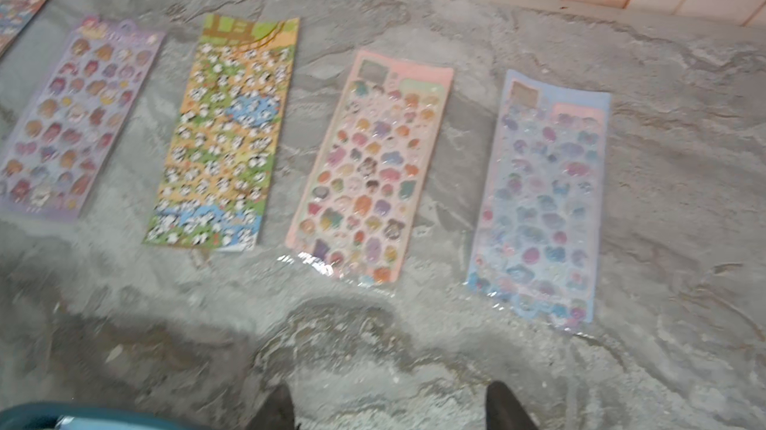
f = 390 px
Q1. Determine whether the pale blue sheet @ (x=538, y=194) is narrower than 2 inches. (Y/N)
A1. N

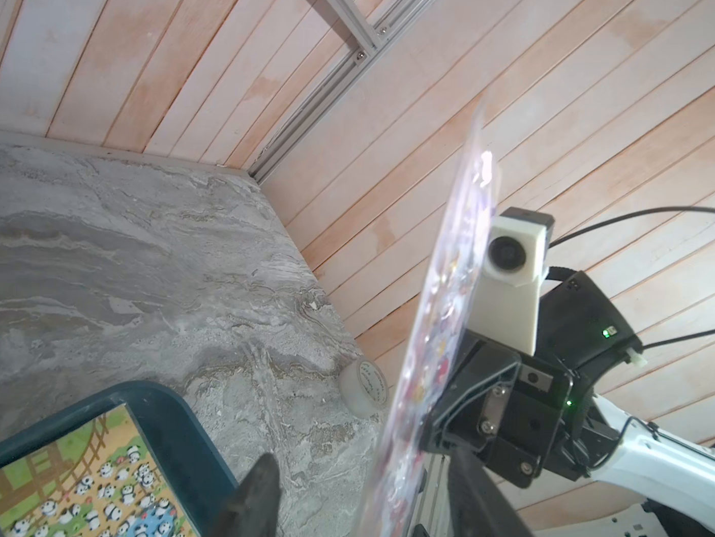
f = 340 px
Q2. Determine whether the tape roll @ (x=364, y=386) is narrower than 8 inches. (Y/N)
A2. Y

